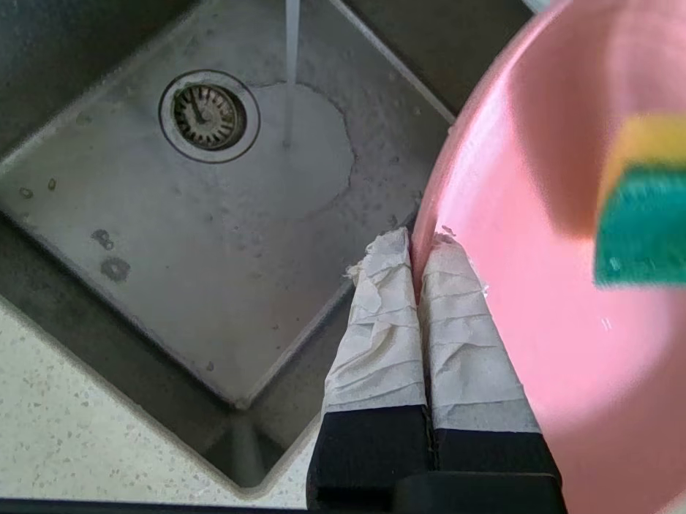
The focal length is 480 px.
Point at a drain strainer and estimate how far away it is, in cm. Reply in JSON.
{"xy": [208, 112], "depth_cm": 58.7}
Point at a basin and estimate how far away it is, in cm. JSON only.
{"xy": [166, 236], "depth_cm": 55.3}
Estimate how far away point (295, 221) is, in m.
0.594
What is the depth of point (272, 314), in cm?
57.1
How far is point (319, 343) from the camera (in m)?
0.570
